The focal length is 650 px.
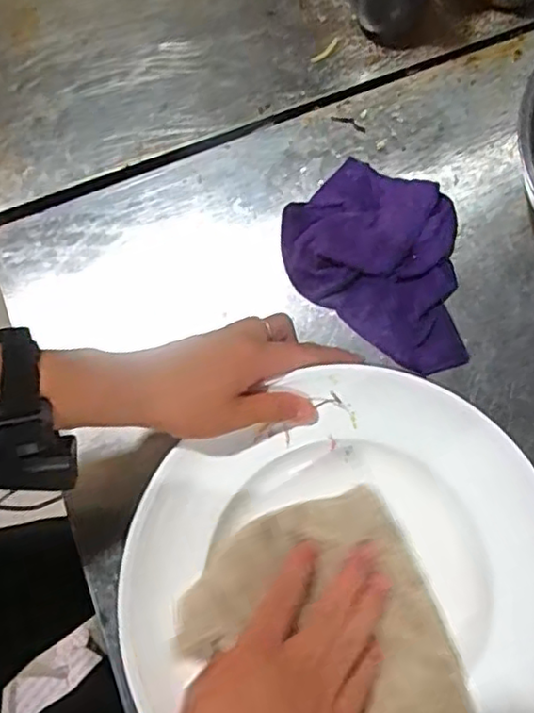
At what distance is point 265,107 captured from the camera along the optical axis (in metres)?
0.63

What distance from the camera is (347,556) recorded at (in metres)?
0.47

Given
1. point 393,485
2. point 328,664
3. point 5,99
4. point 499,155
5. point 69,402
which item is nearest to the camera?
point 69,402

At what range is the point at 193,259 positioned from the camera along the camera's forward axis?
632 millimetres

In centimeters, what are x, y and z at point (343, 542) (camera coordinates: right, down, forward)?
(5.6, 13.1, 47.0)

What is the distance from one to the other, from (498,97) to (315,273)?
261 mm

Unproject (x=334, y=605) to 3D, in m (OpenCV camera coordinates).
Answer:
(0.047, 0.166, 0.449)

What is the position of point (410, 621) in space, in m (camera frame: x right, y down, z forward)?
(0.099, 0.179, 0.450)

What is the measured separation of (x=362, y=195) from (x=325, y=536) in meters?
0.31

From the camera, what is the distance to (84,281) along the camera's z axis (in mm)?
638

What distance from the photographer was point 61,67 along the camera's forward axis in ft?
2.16

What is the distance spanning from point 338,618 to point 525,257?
1.200ft

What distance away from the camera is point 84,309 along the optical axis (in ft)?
2.11

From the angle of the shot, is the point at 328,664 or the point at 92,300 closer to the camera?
the point at 328,664

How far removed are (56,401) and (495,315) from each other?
398mm

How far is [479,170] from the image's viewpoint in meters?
0.60

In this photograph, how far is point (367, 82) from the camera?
2.057 ft

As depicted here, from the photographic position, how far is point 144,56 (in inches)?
25.59

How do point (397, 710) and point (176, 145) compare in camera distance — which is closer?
point (397, 710)

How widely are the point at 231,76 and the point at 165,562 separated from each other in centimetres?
46.0

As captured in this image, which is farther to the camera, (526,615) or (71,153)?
(71,153)

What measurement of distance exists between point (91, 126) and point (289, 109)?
0.652 feet

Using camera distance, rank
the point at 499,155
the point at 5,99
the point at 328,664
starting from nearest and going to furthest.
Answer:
the point at 328,664
the point at 499,155
the point at 5,99
